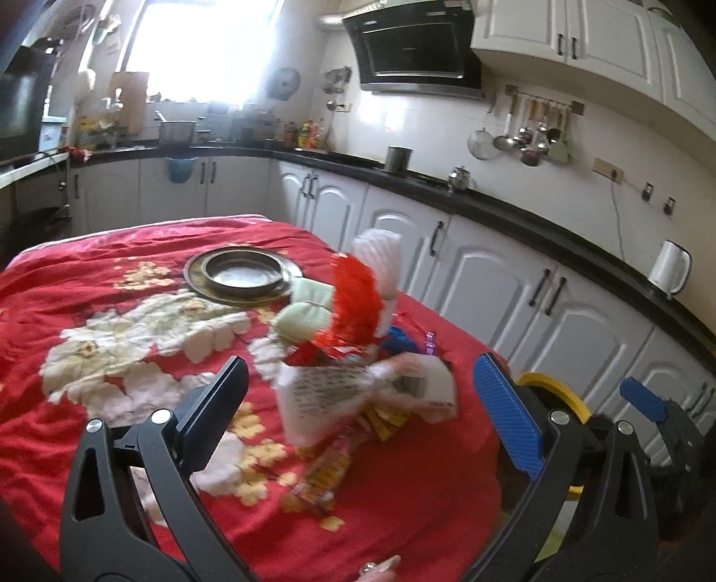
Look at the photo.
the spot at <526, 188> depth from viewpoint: 113.6cm.
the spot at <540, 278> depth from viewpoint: 71.2cm.
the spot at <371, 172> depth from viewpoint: 108.1cm.
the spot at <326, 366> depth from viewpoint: 21.7cm.
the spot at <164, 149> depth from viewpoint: 108.1cm.
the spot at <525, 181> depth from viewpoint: 113.3cm.
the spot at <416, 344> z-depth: 35.8cm.
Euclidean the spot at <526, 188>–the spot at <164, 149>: 191.1cm.
